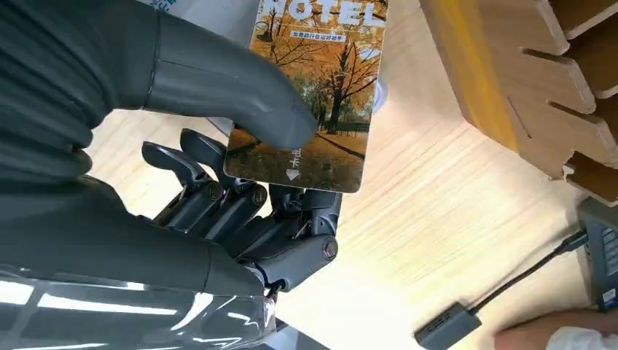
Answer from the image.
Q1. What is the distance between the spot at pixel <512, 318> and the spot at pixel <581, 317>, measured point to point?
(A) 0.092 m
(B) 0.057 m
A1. A

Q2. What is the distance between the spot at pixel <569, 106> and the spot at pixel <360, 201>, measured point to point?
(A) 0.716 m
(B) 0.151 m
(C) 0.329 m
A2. B

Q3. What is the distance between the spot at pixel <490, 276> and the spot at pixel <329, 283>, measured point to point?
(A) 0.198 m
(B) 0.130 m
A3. A

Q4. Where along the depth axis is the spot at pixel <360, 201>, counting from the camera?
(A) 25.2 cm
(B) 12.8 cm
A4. A

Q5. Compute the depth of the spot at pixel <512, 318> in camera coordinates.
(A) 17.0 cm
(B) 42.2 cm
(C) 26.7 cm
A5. B

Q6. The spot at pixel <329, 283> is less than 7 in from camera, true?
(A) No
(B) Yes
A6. A

